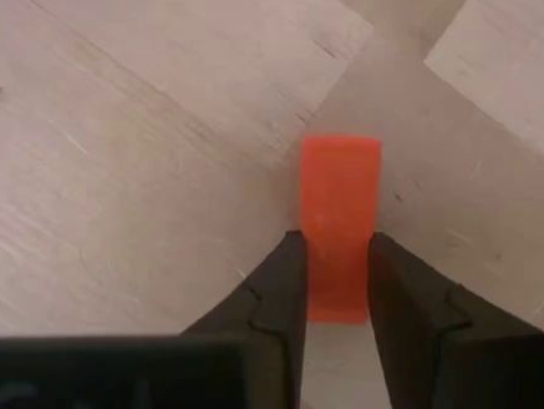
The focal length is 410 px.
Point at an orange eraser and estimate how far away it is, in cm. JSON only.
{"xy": [339, 176], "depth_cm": 9.5}
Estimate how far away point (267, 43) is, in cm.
9.8
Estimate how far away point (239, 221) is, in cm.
10.0
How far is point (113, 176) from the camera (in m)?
0.10
